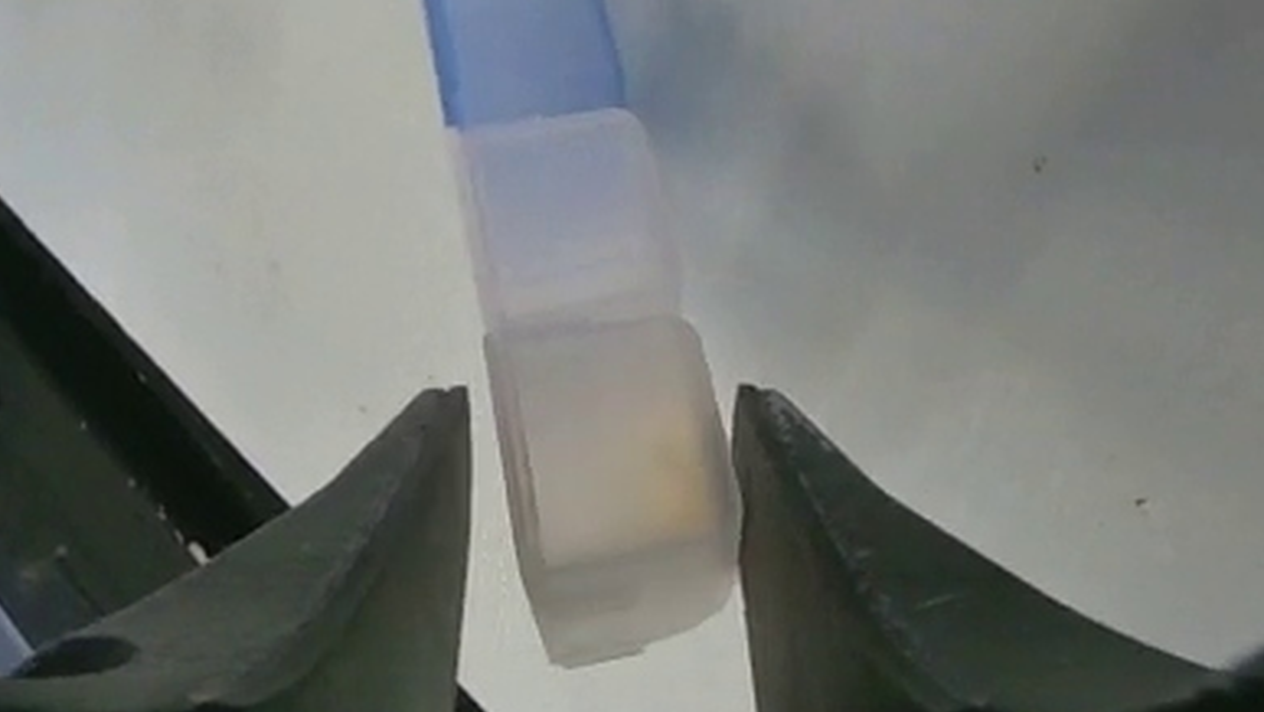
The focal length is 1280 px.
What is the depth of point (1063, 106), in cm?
14.5
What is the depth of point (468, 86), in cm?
15.9
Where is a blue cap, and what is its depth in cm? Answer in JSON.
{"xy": [520, 31], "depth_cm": 16.2}
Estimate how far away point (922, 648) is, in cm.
7.4
